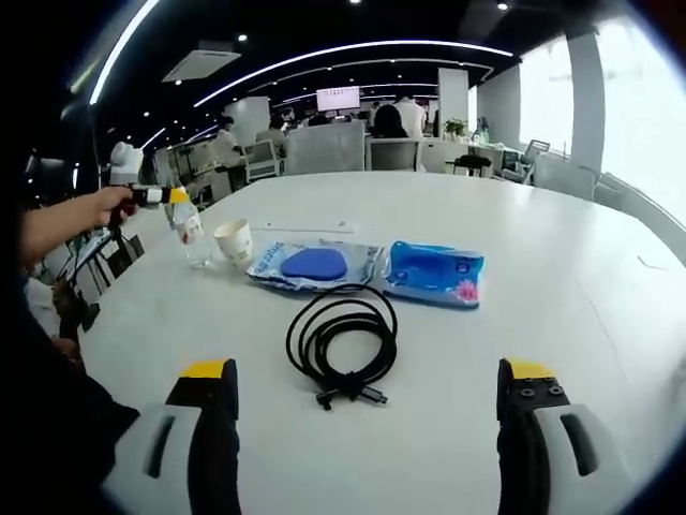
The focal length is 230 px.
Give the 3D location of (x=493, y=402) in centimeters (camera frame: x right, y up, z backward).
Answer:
(13.6, -14.4, -16.9)

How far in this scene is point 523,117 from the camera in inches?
97.36

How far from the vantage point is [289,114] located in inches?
138.36

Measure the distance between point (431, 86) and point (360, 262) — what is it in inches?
247.84

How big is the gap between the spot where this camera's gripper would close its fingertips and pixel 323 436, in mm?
121

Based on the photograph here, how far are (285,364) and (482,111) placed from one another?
19.009 feet

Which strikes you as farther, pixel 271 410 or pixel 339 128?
pixel 339 128

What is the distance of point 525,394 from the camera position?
62mm

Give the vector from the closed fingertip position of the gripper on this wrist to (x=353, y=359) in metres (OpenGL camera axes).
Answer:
(-0.020, -0.053, -0.108)

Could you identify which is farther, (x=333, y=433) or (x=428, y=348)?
(x=428, y=348)

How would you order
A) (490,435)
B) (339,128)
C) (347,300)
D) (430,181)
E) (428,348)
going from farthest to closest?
(339,128), (430,181), (347,300), (428,348), (490,435)

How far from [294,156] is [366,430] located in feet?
4.523

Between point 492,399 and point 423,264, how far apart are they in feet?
0.675

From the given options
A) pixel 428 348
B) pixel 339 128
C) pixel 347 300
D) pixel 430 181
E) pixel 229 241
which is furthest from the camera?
pixel 339 128

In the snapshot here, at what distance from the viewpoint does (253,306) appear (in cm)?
31.6

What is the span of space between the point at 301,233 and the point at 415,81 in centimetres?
614.5

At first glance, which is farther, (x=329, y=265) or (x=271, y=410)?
(x=329, y=265)

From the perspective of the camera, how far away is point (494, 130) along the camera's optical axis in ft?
11.373

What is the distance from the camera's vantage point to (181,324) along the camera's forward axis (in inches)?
11.00

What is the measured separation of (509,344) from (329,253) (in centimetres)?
31.5

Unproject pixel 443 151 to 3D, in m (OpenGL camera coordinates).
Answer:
(1.174, 1.579, -2.792)

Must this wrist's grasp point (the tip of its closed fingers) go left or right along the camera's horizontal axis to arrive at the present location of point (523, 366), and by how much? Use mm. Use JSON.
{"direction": "right", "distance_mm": 67}

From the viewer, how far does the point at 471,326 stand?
257 millimetres

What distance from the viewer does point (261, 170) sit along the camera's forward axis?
2728mm

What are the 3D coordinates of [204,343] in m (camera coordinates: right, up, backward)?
(-0.225, -0.117, -0.252)

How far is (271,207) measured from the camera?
0.703m

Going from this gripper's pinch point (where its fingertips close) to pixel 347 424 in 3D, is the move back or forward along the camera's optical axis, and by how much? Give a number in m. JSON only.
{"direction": "forward", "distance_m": 0.046}
